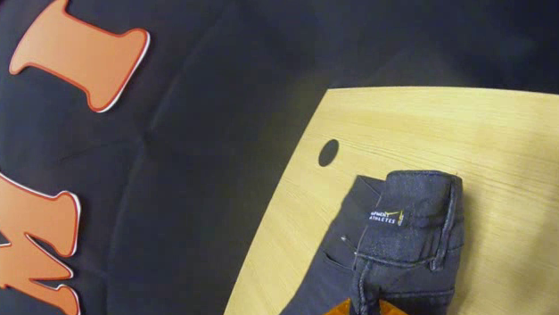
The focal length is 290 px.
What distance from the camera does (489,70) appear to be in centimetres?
52.2

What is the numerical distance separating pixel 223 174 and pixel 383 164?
33.3 centimetres

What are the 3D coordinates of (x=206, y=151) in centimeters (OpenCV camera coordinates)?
(-14.5, -1.6, 54.9)

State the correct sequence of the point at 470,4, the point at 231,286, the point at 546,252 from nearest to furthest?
the point at 546,252 < the point at 470,4 < the point at 231,286

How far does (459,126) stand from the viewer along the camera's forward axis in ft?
0.910

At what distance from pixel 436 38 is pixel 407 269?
619 millimetres

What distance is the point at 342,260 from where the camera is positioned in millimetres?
337

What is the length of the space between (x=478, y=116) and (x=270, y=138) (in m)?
0.414

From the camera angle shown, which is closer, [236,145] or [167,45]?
[167,45]

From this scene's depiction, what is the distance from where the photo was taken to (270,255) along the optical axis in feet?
1.778

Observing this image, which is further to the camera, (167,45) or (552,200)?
(167,45)

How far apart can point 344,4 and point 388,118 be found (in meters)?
0.367

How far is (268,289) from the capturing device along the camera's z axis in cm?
49.8

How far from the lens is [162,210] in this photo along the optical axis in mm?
541

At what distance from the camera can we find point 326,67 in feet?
1.962

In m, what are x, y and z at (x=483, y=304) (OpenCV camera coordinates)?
(0.162, 0.140, 0.161)

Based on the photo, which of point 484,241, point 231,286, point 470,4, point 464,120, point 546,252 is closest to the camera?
point 546,252

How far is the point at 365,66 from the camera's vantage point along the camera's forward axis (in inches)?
24.62

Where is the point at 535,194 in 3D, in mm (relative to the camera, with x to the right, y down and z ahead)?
(211, 31, 165)

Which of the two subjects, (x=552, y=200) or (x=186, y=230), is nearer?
(x=552, y=200)

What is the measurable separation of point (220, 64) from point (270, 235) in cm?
39.5

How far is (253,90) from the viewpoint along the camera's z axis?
1.812ft

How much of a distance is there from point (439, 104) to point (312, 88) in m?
0.322
